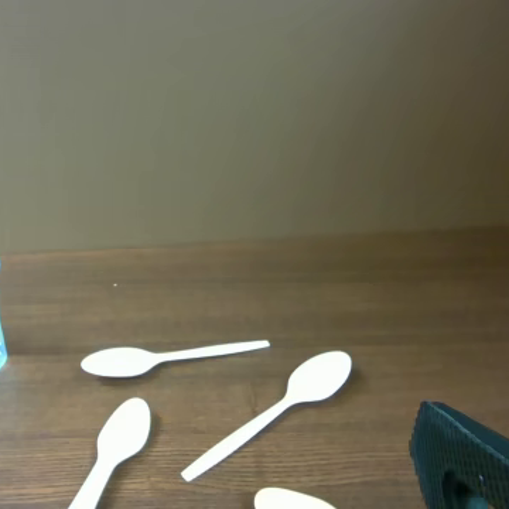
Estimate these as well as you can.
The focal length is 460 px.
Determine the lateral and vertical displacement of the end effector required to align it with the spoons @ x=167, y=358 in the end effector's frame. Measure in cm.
To center the spoons @ x=167, y=358 on the tool axis, the gripper moves 2.2 cm left and 18.5 cm down.
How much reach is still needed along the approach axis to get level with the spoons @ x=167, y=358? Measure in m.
Ignoring sideways offset, the spoons @ x=167, y=358 is ahead of the fingertips along the tool axis by 0.263 m.
